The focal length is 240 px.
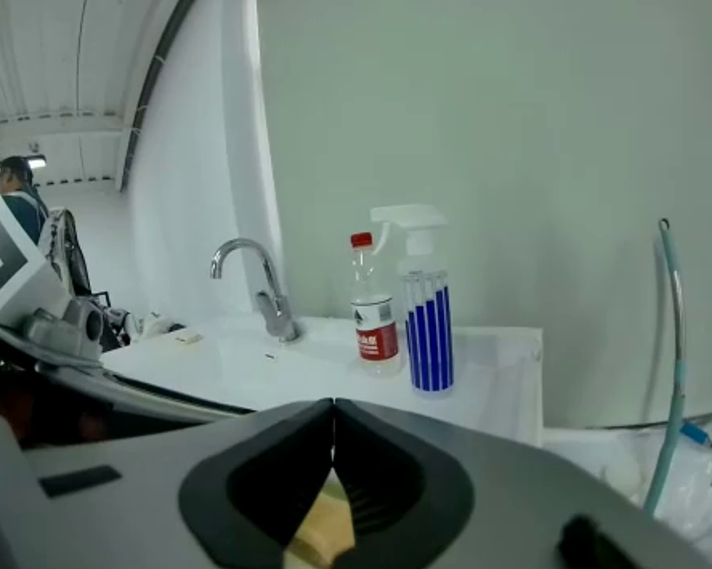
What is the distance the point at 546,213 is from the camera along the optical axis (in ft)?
1.381

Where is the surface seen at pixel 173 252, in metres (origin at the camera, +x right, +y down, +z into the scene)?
(-1.174, -0.205, 1.312)

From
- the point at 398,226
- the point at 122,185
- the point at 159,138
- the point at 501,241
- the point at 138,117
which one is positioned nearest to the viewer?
the point at 398,226

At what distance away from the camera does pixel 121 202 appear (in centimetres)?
280.6

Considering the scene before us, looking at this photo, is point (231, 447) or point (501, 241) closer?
point (231, 447)

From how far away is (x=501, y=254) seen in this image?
1.613 feet

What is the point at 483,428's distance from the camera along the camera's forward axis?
22.4 cm

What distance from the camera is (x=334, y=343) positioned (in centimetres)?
49.6

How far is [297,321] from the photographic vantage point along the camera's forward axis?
1.926ft

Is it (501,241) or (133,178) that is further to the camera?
(133,178)

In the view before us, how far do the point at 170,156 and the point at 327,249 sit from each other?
1278 millimetres

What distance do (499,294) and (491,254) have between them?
0.092m

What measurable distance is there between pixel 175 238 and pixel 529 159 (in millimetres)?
1688

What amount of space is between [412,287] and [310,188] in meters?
0.615

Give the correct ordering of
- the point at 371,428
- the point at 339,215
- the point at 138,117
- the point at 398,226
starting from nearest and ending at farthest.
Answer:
the point at 371,428 → the point at 398,226 → the point at 339,215 → the point at 138,117

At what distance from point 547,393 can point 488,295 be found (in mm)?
288

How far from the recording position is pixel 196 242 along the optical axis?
40.40 inches

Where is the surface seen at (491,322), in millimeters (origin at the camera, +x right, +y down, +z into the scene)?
(318, 90, 532)

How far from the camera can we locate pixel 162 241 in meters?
1.465

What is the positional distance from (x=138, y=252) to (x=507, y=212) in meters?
3.643

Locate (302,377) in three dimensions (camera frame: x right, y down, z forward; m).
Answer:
(-0.107, 0.190, 0.468)

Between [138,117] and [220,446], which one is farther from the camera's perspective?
[138,117]

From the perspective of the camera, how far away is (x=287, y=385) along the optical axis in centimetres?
49.4
